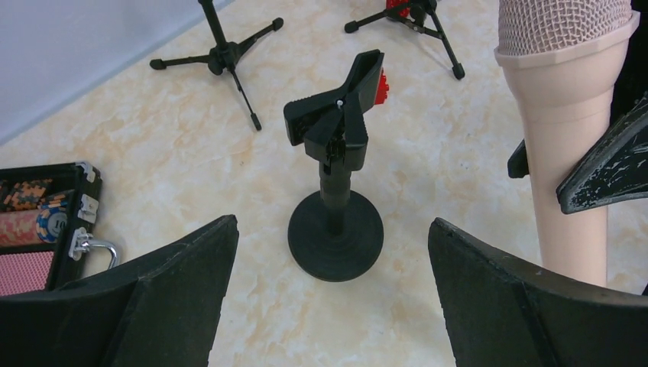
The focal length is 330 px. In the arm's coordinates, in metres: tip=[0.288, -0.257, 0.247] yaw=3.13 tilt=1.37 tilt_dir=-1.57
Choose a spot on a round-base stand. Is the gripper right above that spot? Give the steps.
Round-base stand: at (336, 258)
Spot straight below the gripper: (337, 305)
Offset right in the picture: about -0.001 m
Offset up in the picture: about 0.047 m
Picture right, in the arm's axes = (cos(yaw), sin(yaw)) = (cos(3.13), sin(3.13)) = (-1.000, 0.012)
Picture up, in the arm's axes = (-sin(yaw), cos(yaw)) = (-0.012, -1.000)
Move = offset right * picture right + offset up * picture up = -0.001 * (-1.000, 0.012) + 0.047 * (-0.012, -1.000) = (0.000, -0.047) m
Goal = tip + move = (0.288, -0.257) + (0.000, -0.047) = (0.288, -0.304) m
Length of the move = sqrt(0.000^2 + (-0.047)^2) = 0.047 m
Lined up (within 0.02 m)? 0.047 >= 0.02, so no
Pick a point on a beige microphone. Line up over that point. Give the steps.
Beige microphone: at (561, 49)
Spot straight below the gripper: (337, 305)
Offset right in the picture: about 0.089 m
Offset up in the picture: about 0.050 m
Picture right, in the arm's axes = (cos(yaw), sin(yaw)) = (cos(3.13), sin(3.13)) = (-1.000, 0.012)
Picture up, in the arm's axes = (-sin(yaw), cos(yaw)) = (-0.012, -1.000)
Move = offset right * picture right + offset up * picture up = 0.089 * (-1.000, 0.012) + 0.050 * (-0.012, -1.000) = (-0.090, -0.049) m
Goal = tip + move = (0.288, -0.257) + (-0.090, -0.049) = (0.198, -0.306) m
Length of the move = sqrt((-0.090)^2 + (-0.049)^2) = 0.102 m
Lined up before the move (within 0.02 m)? 0.102 >= 0.02, so no
